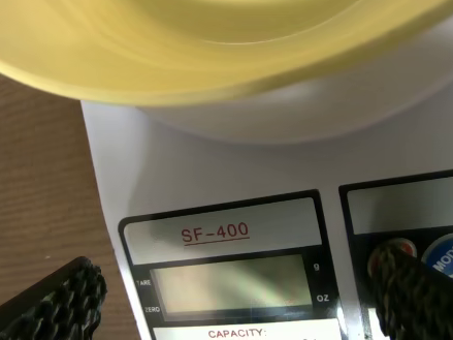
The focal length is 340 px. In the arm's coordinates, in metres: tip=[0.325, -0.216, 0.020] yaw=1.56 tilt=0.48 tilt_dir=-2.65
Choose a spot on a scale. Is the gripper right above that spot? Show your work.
Scale: pixel (250, 225)
Where the gripper would land: (241, 260)
Gap right in the picture ≈ 0.003 m
Gap up in the picture ≈ 0.011 m
Picture right, in the arm's axes = (cos(yaw), sin(yaw)) = (cos(1.56), sin(1.56)) = (0.011, 1.000)
Picture up, in the arm's axes = (-sin(yaw), cos(yaw)) = (-1.000, 0.011)
Move = gap right × picture right + gap up × picture up = 0.003 × (0.011, 1.000) + 0.011 × (-1.000, 0.011) = (-0.011, 0.003) m
Target = tip + move = (0.325, -0.216) + (-0.011, 0.003) = (0.314, -0.213) m
Distance to move = √((-0.011)² + 0.003²) = 0.011 m
Lined up (within 0.02 m)? 0.011 < 0.02, so yes
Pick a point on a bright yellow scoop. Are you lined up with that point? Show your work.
Bright yellow scoop: pixel (64, 33)
Where the gripper would land: (241, 260)
Gap right in the picture ≈ -0.023 m
Gap up in the picture ≈ 0.057 m
Picture right, in the arm's axes = (cos(yaw), sin(yaw)) = (cos(1.56), sin(1.56)) = (0.011, 1.000)
Picture up, in the arm's axes = (-sin(yaw), cos(yaw)) = (-1.000, 0.011)
Move = gap right × picture right + gap up × picture up = -0.023 × (0.011, 1.000) + 0.057 × (-1.000, 0.011) = (-0.057, -0.022) m
Target = tip + move = (0.325, -0.216) + (-0.057, -0.022) = (0.268, -0.238) m
Distance to move = √((-0.057)² + (-0.022)²) = 0.061 m
Lined up (within 0.02 m)? 0.061 ≥ 0.02, so no
